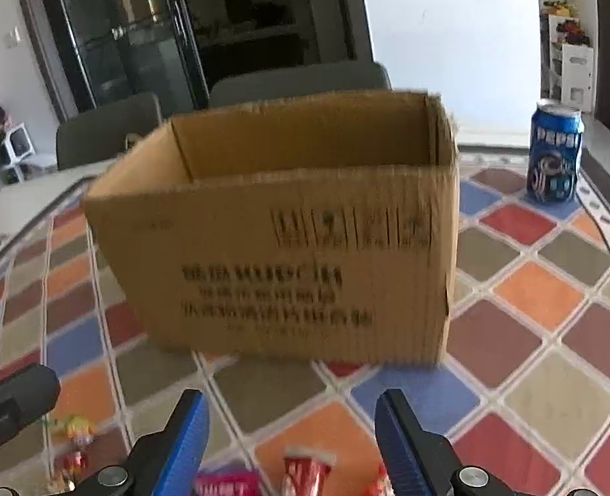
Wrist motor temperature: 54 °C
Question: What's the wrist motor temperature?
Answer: 54 °C

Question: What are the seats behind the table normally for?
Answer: Sitting on

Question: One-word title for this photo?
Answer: Tabletop

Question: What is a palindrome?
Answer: It's a word or phrase that reads the same forwards and backwards, like "level".

Question: How far does the camera sit from the cardboard box at 286,245 in mm? No need to be exact.
Answer: 220

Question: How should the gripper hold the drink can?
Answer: Grip it gently around the middle and keep it upright so it doesn't dent or spill.

